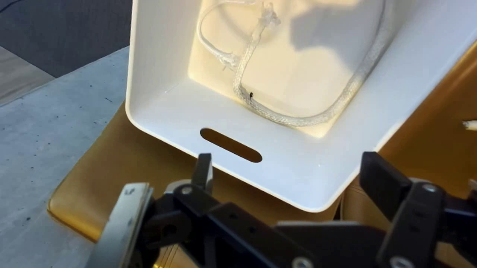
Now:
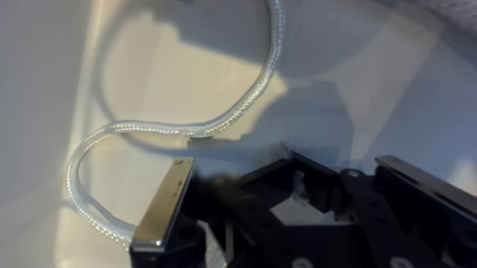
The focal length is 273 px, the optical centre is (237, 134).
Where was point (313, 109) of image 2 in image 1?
out of view
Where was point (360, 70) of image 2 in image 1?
out of view
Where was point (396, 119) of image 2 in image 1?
out of view
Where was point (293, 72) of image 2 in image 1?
out of view
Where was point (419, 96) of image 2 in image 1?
out of view
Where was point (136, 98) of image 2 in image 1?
out of view
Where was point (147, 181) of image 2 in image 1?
[232, 31]
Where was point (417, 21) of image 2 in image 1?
out of view
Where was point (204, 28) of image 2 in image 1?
out of view
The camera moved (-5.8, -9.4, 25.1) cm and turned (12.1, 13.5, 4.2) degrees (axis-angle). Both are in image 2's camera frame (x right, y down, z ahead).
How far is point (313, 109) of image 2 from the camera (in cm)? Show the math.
Same point in image 1: out of view, so can't triangulate
Depth by eye ≈ 15.6 cm
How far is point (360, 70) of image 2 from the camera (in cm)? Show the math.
Same point in image 1: out of view, so can't triangulate
Depth by eye ≈ 14.8 cm
